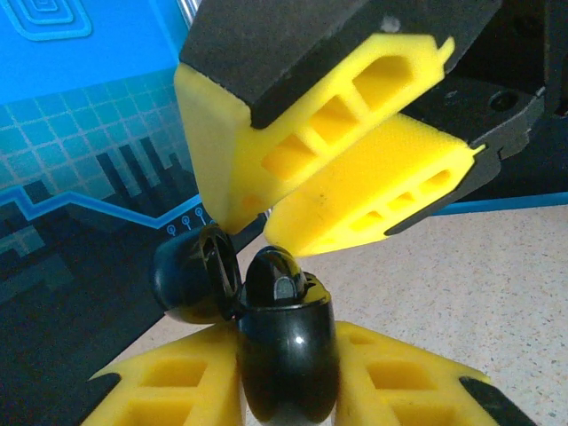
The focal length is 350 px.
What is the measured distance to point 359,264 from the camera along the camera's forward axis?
1.735 feet

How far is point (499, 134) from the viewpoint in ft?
0.284

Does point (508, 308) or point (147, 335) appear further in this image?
point (147, 335)

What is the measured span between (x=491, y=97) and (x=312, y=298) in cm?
7.0

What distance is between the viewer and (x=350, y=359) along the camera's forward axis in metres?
0.064

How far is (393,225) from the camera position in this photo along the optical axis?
4.23 inches

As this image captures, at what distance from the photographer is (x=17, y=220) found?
471 millimetres

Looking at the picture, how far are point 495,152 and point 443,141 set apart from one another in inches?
0.63

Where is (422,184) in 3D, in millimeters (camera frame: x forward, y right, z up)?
(99, 40, 8)

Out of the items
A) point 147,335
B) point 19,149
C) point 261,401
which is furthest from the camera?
point 147,335

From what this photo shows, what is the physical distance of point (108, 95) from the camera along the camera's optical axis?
586 millimetres

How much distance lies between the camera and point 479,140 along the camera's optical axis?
3.38 inches

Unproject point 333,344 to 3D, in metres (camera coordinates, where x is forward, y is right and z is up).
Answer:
(0.064, 0.009, -0.025)

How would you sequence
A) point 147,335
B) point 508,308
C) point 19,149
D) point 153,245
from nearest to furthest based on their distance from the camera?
1. point 508,308
2. point 19,149
3. point 147,335
4. point 153,245

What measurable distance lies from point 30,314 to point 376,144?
551 millimetres

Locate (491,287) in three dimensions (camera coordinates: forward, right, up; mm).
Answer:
(381, 230, -84)

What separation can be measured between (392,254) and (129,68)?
1.825 feet

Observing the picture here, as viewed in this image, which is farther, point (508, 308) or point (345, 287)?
point (345, 287)

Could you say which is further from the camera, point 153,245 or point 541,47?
point 153,245

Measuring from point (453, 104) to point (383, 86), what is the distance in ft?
0.124

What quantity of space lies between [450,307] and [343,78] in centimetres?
38.5

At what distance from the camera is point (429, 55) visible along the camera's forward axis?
0.060m

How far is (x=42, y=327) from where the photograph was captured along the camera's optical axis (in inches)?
18.85
